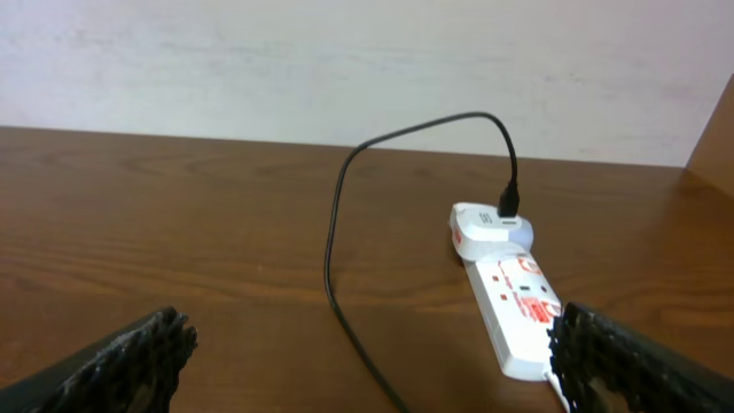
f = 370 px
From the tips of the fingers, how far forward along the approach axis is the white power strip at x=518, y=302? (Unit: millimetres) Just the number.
170
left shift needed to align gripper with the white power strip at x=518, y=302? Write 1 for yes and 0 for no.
0
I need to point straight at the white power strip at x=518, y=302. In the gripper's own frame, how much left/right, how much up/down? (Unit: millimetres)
right: 125, down: 126
